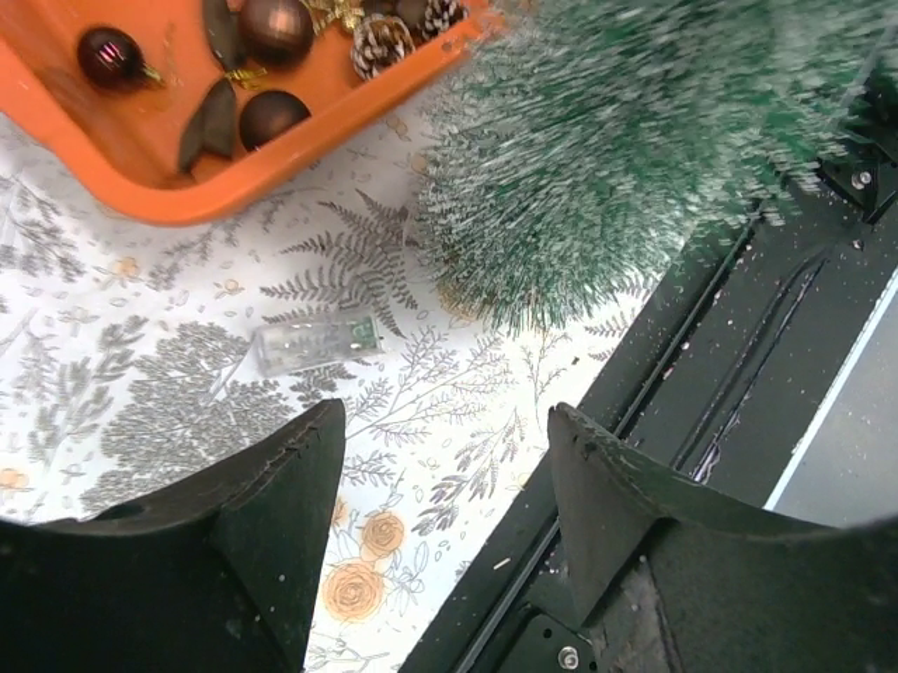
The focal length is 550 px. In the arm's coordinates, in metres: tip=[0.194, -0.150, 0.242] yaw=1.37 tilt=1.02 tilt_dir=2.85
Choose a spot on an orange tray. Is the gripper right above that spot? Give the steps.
Orange tray: at (135, 178)
Where the gripper would land: (394, 418)
Offset right in the picture ≈ -0.140 m
Offset up in the picture ≈ 0.117 m
Picture right, in the arm's axes = (cos(yaw), sin(yaw)) = (cos(1.37), sin(1.37)) = (0.199, 0.980)
Picture up, in the arm's axes = (-sin(yaw), cos(yaw)) = (-0.980, 0.199)
Move = offset right × picture right + offset up × picture up = -0.140 × (0.199, 0.980) + 0.117 × (-0.980, 0.199) = (-0.143, -0.114) m
Target = tip + move = (0.194, -0.150) + (-0.143, -0.114) = (0.051, -0.264) m
Length of the move = √((-0.143)² + (-0.114)²) = 0.183 m
Lined up (within 0.02 m)? 0.183 ≥ 0.02, so no
